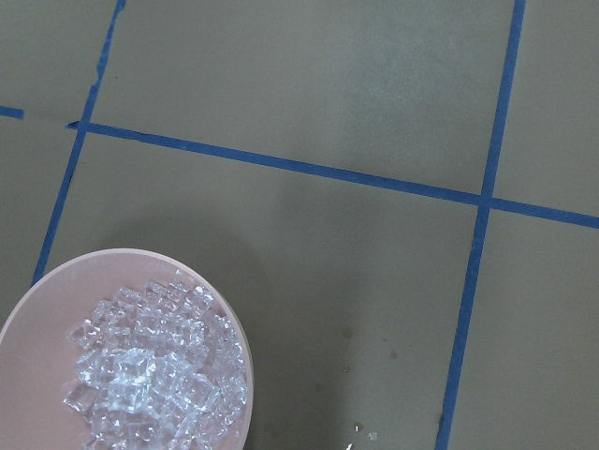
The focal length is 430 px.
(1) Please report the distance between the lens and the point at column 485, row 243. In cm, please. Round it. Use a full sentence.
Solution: The camera sees the point at column 485, row 243 at a depth of 39 cm.
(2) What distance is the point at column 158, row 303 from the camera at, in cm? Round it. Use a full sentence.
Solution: From where the picture was taken, the point at column 158, row 303 is about 38 cm away.
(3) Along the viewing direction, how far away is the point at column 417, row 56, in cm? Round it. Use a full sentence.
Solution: The point at column 417, row 56 appears at a camera distance of 42 cm.
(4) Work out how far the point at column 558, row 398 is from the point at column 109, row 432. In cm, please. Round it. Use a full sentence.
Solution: A string stretched from the point at column 558, row 398 to the point at column 109, row 432 would measure 38 cm.
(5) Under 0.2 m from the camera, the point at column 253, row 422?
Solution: no
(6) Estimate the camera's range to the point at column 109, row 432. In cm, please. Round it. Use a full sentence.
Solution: The distance between the lens and the point at column 109, row 432 is 36 cm.
